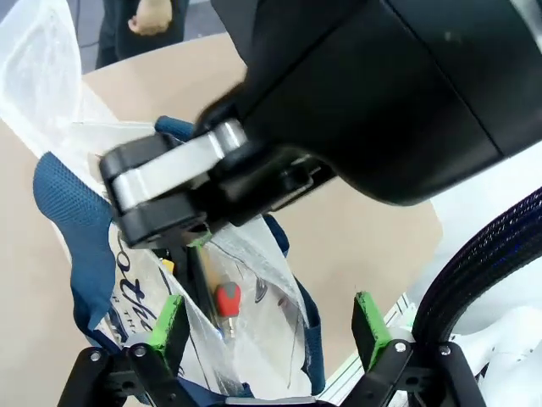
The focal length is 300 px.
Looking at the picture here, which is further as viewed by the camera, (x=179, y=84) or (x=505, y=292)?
(x=505, y=292)

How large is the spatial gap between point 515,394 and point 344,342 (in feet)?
1.272

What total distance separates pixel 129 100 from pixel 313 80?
42.1cm

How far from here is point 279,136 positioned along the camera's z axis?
5.7cm

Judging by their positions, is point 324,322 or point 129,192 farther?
point 324,322

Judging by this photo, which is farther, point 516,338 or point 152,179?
point 516,338

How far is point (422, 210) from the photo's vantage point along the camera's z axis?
66.3 centimetres

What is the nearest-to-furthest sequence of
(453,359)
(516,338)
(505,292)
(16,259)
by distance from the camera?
1. (453,359)
2. (16,259)
3. (516,338)
4. (505,292)

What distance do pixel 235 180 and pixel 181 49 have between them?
0.472 metres

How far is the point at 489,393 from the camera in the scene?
444 mm

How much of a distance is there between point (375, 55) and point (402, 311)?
2.769 ft

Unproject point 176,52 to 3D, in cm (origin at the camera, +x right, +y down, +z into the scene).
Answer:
(-16.2, -26.7, 42.4)

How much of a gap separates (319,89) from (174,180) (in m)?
0.034

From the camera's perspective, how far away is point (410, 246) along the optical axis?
618mm

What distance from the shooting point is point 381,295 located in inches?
21.73

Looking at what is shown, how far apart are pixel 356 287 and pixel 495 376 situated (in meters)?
0.375

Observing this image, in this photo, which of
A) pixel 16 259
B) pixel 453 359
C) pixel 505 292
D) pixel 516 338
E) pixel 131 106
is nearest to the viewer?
pixel 453 359

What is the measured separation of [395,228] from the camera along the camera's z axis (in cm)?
60.1

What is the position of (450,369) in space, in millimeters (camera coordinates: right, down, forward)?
(55, 47, 78)

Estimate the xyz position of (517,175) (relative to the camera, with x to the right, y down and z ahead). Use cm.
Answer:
(72.2, -13.3, 71.5)

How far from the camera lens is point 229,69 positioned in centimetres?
46.8

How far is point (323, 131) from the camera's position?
0.054m

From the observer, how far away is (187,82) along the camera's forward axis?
1.402 feet
